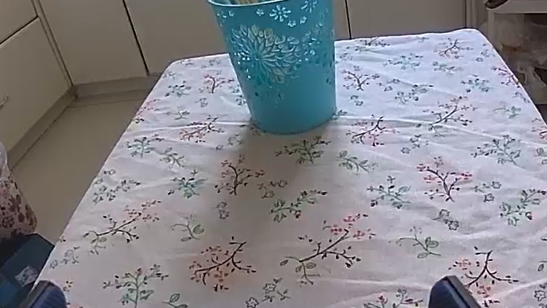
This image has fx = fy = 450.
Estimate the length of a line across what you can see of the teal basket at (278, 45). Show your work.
Actual size ≈ 10.9 cm
Edge pixels: (234, 68), (333, 36)
Apparent size = √((333 − 234)² + (68 − 36)²) = 104 px
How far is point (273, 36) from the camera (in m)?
0.418
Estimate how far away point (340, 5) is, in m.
1.294
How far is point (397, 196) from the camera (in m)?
0.382
